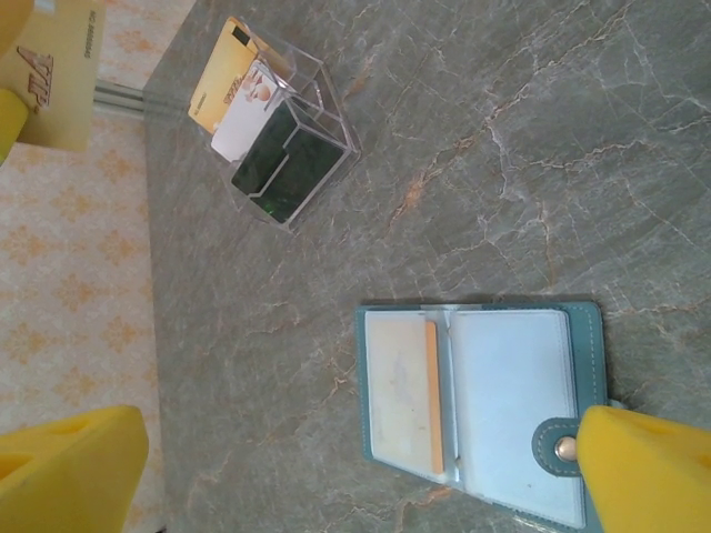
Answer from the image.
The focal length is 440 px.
Before approaching the tan card seen at (50, 69), how far must I move horizontally and vertically to be lined up? No need to be exact. Reply in plain English.
Answer:
Needs 7 in left and 3 in up to point at the tan card seen at (50, 69).
What is the forward (approach-axis) distance from the jaw tips to the pale card seen at (394, 389)? No need to be exact. Tell me briefly.
Answer:
5 in or so.
how far ahead of the gripper tips is the tan card seen at (50, 69) along its axis
No need to be exact. Tell me briefly.
Answer:
Approx. 7 in.
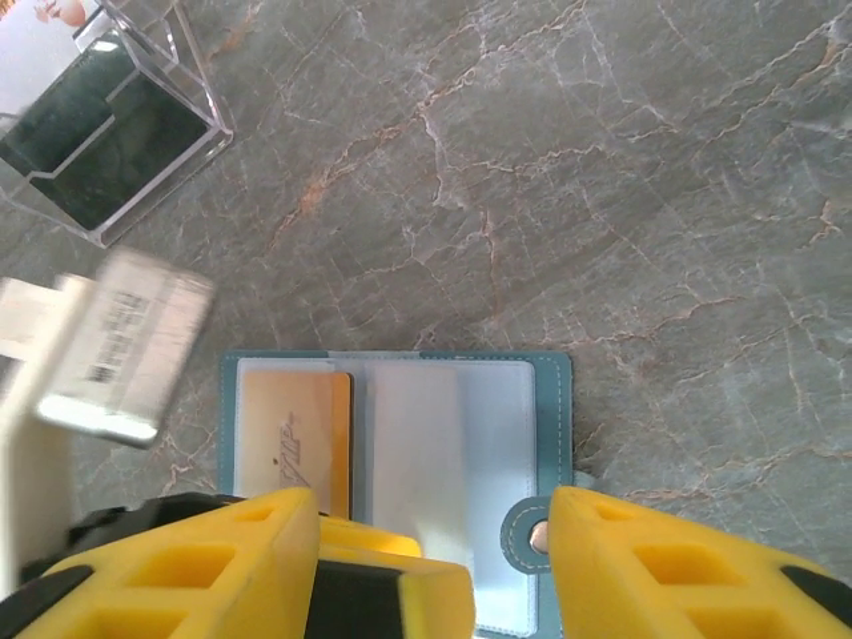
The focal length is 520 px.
What is the forward (approach-axis) distance from the jaw tips to the card holder seen at (453, 454)? No need to be exact. Tell me briefly.
Answer:
3 in or so.
how far ahead of the gripper tips is the tan card seen at (296, 431) along its axis
No need to be exact. Tell me briefly.
Answer:
Approx. 4 in.
